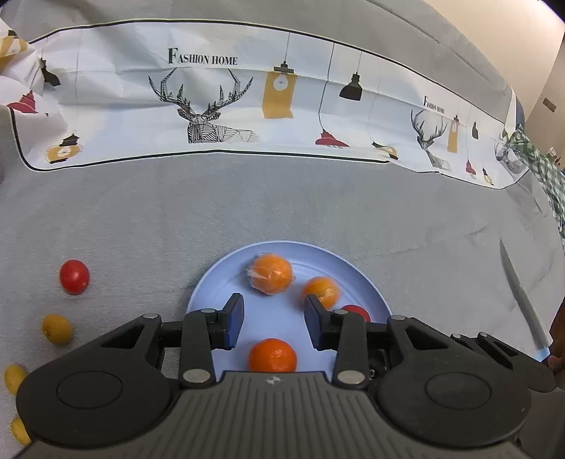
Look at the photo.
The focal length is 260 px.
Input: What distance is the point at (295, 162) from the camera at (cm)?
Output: 40.9 centimetres.
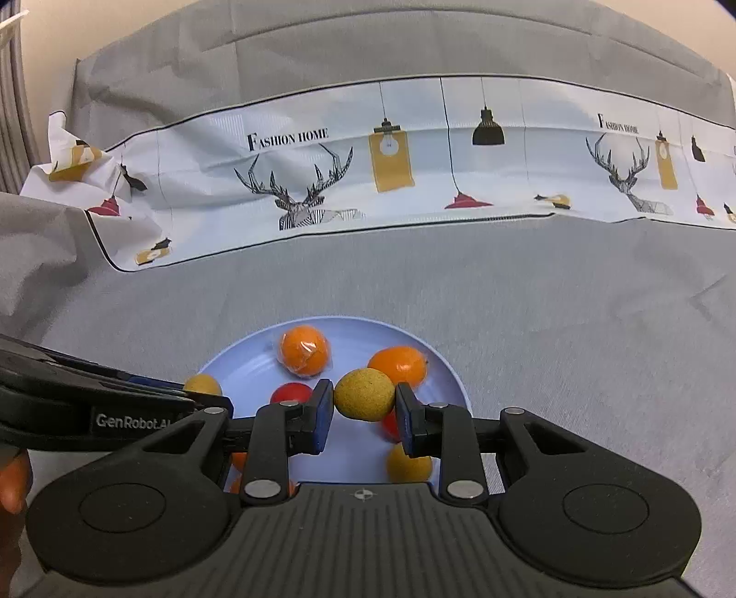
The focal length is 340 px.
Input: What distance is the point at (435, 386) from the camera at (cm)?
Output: 22.5 centimetres.
